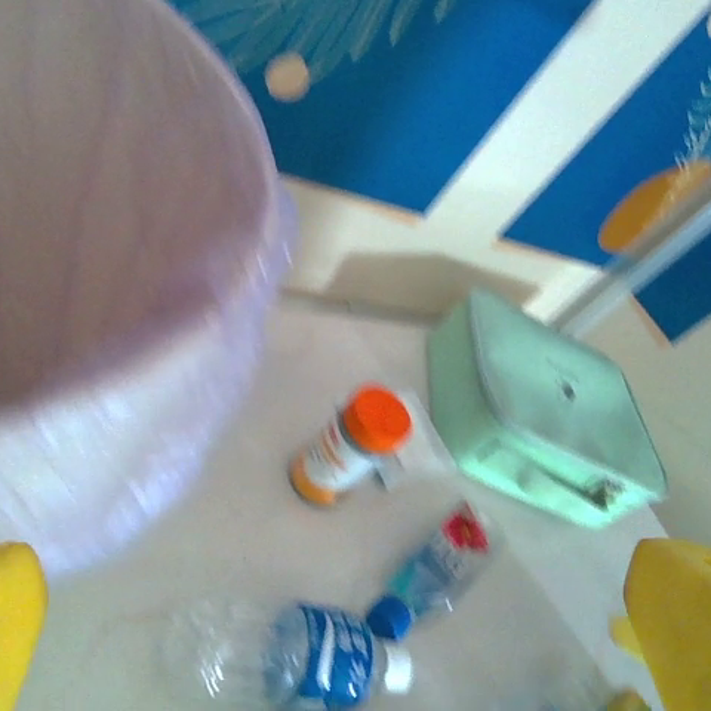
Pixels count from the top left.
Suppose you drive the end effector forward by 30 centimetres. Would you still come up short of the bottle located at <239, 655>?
no
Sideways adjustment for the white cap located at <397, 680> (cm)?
4.6 centimetres to the right
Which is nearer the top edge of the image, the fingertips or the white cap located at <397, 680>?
the fingertips
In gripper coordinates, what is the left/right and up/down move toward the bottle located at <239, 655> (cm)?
5.9 centimetres to the left / 27.2 centimetres down
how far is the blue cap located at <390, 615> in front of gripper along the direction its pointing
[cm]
22.0 centimetres
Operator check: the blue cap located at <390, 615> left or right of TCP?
right
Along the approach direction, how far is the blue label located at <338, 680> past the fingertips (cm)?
15.7 centimetres
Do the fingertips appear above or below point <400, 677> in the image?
above
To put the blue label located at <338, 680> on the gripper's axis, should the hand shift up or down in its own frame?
down
